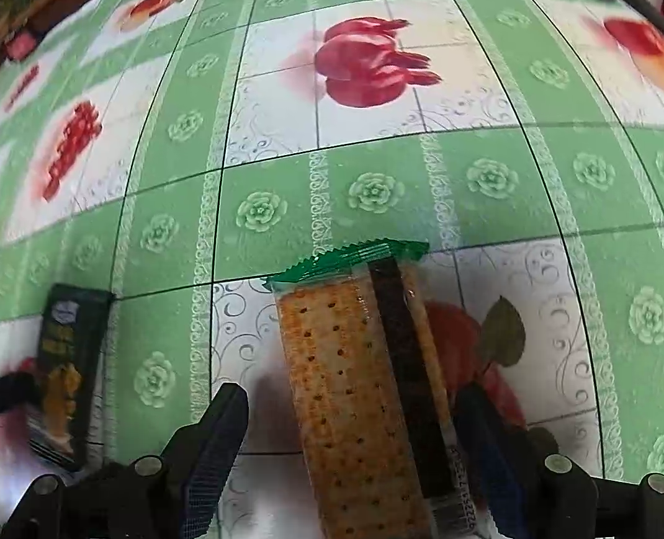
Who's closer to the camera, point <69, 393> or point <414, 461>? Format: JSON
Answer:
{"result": "point <414, 461>"}
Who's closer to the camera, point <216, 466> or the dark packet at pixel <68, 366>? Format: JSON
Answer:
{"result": "point <216, 466>"}
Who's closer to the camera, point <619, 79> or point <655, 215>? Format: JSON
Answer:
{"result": "point <655, 215>"}
